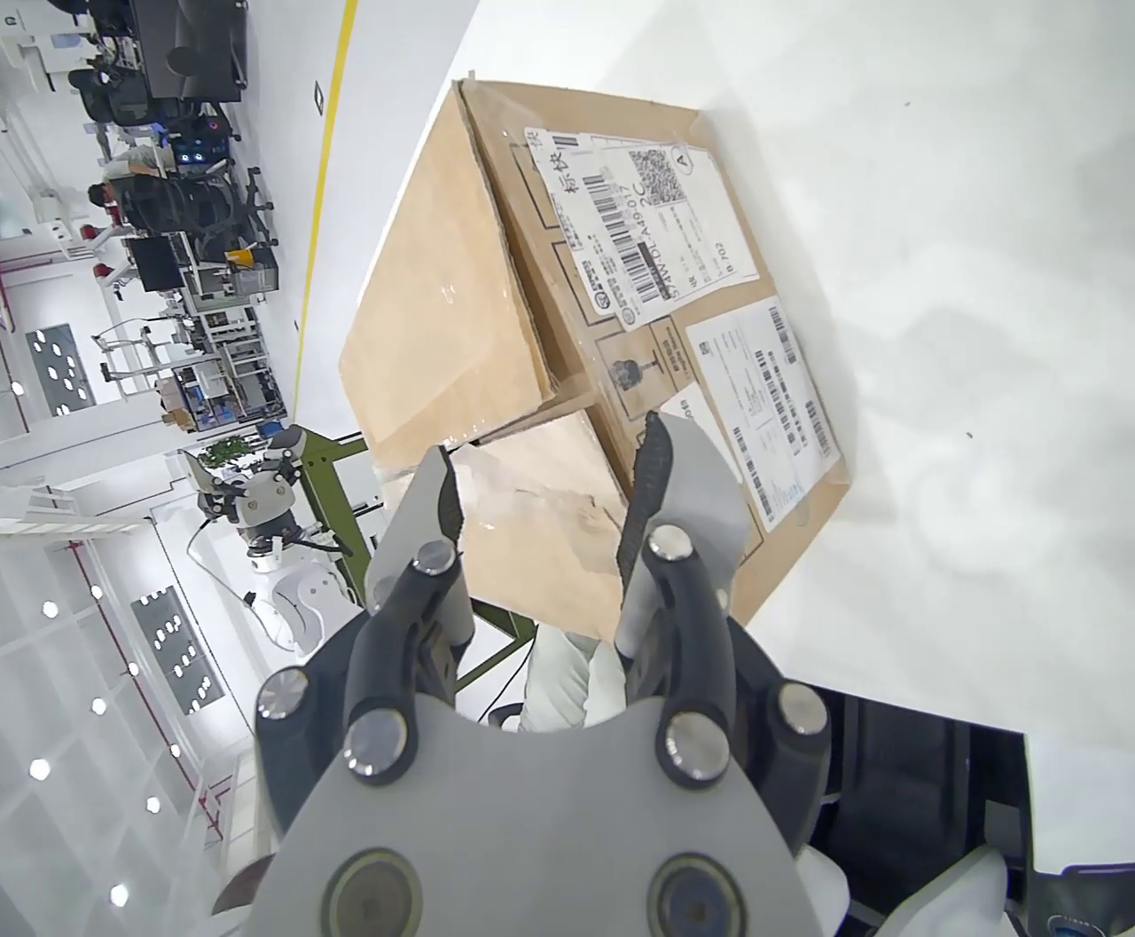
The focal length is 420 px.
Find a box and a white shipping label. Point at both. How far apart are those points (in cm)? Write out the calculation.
Box: at (628, 291), depth ≈ 16.5 cm
White shipping label: at (692, 405), depth ≈ 17.6 cm
Difference across the image ≈ 5.2 cm
Depth difference = 17.6 - 16.5 = 1.1 cm
Total distance = √(difference across the image² + depth difference²) = √(5.2² + 1.1²) = 5.3 cm
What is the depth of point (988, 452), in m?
0.19
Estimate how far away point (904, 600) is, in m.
0.24
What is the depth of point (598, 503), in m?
0.16
